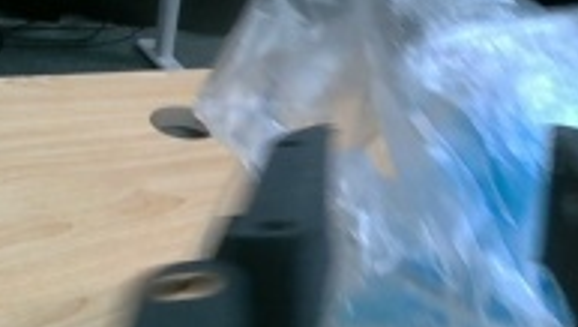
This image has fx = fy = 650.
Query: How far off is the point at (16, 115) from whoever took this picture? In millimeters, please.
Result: 453
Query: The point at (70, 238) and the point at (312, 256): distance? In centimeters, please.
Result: 30.4
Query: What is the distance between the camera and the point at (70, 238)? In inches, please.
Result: 14.2
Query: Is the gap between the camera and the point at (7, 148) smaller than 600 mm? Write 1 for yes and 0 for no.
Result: 1
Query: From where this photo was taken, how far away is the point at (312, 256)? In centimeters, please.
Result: 8.1
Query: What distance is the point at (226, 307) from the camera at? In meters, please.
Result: 0.069
